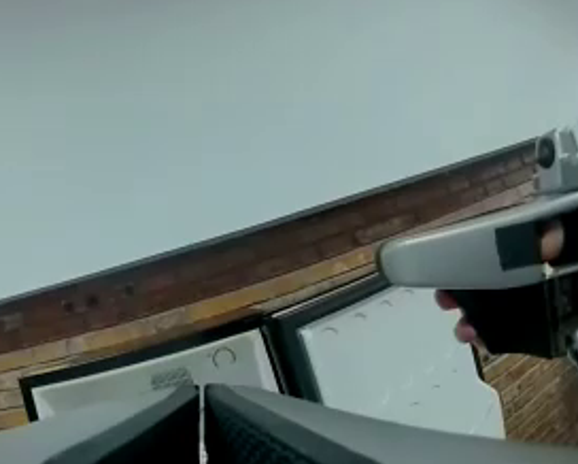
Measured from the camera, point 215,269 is 34.7 in away.
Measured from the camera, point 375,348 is 19.3 in away.
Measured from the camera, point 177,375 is 16.3 in away.
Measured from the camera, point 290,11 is 40.0 in away.
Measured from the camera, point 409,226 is 41.6 in away.
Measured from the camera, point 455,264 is 6.1 in away.
